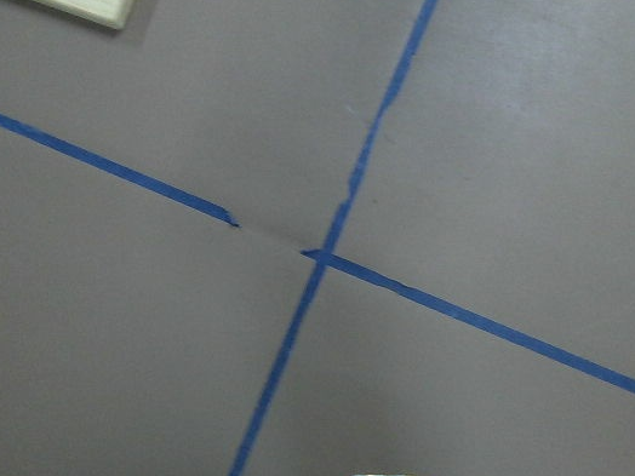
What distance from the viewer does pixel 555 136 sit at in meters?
0.436

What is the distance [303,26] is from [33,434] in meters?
0.398

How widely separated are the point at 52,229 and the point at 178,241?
0.106 meters

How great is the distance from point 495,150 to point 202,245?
0.245 m

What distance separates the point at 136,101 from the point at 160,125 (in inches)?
1.13

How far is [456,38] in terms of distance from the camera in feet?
1.466

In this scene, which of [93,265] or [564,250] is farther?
[93,265]

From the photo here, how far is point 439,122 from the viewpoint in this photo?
1.459 ft

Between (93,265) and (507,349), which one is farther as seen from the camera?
(93,265)

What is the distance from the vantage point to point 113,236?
1.523ft

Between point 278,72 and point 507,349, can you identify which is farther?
point 278,72

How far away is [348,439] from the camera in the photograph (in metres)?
0.438

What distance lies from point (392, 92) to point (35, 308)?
339mm

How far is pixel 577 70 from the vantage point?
1.433 feet

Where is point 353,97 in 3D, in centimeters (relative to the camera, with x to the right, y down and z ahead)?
(2.9, -11.3, 45.2)

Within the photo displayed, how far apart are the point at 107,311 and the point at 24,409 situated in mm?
105

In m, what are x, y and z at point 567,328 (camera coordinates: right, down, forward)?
(0.195, 0.071, 0.427)

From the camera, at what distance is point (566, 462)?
16.62 inches

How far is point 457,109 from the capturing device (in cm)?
44.4

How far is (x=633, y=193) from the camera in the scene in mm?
428

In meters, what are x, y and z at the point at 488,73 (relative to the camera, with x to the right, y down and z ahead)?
(0.136, -0.131, 0.443)
